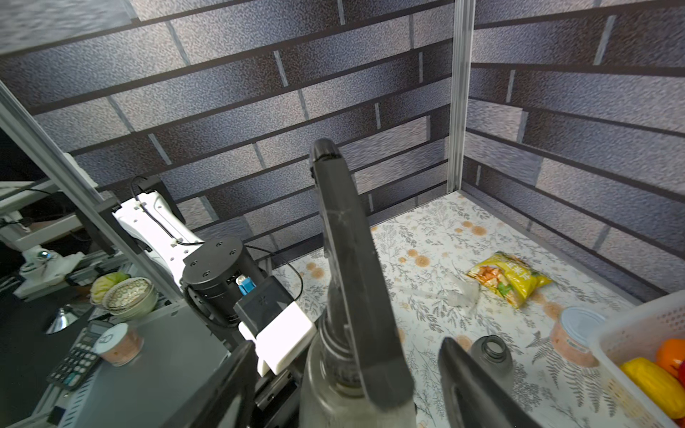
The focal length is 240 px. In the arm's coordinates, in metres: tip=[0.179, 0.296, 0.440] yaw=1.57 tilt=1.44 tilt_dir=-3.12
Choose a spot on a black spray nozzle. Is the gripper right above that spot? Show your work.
Black spray nozzle: pixel (345, 240)
Where the gripper would land: (347, 352)
Gap right in the picture ≈ 0.007 m
Gap up in the picture ≈ 0.010 m
Picture right, in the arm's axes = (cos(yaw), sin(yaw)) = (cos(1.57), sin(1.57)) = (0.001, 1.000)
Picture up, in the arm's axes = (-sin(yaw), cos(yaw)) = (-1.000, 0.001)
Move = gap right · picture right + gap up · picture up = 0.007 · (0.001, 1.000) + 0.010 · (-1.000, 0.001) = (-0.010, 0.007) m
Goal = tip + move = (0.179, 0.296) + (-0.010, 0.007) = (0.169, 0.303) m
Length of the move = √((-0.010)² + 0.007²) = 0.012 m
Lined up (within 0.02 m)? 0.012 < 0.02, so yes
